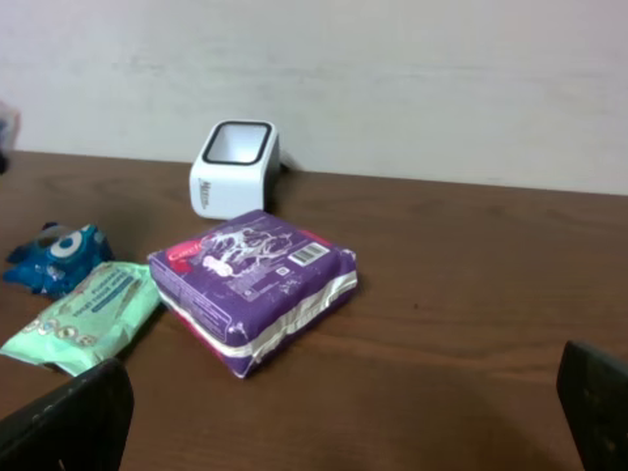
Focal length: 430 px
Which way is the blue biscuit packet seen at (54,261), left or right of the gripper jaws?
Left.
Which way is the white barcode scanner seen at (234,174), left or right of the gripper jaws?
Left.
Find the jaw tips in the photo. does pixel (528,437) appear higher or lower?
Lower.
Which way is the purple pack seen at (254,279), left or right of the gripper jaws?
Left.
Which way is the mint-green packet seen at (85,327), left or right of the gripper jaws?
Left.
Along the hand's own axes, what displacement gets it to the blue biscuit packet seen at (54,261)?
Left by 9.0 inches, down by 3.6 inches, forward by 9.0 inches.
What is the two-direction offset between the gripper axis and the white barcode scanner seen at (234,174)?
Left by 4.4 inches, down by 2.5 inches.
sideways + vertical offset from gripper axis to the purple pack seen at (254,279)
Left by 2.3 inches, down by 3.4 inches.
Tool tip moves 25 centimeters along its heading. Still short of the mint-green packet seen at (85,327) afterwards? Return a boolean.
False
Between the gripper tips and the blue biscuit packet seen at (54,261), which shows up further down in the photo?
The gripper tips.
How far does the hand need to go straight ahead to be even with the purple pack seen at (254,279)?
7.7 inches.
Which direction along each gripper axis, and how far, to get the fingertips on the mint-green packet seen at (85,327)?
Left by 7.2 inches, down by 4.7 inches, forward by 7.0 inches.
